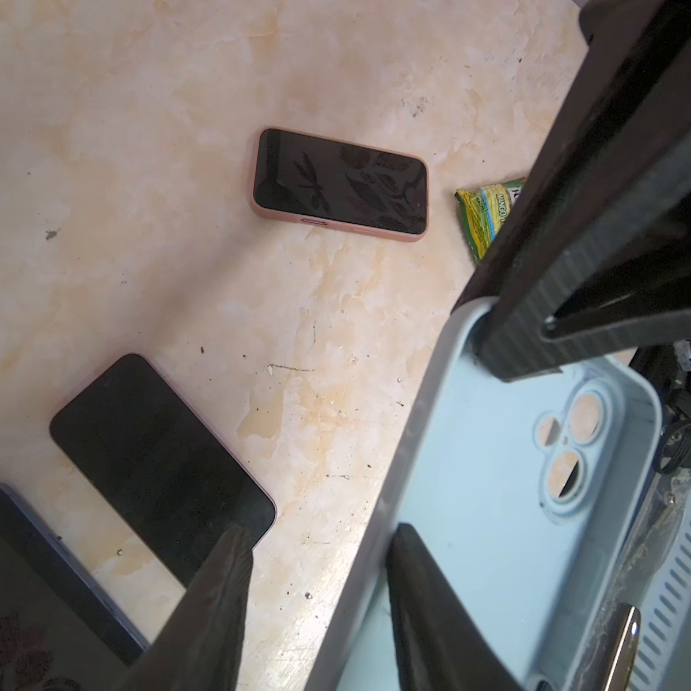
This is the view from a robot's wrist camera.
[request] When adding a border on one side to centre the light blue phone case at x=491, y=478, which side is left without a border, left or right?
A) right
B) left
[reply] B
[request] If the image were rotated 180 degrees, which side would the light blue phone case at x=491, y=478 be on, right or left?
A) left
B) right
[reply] A
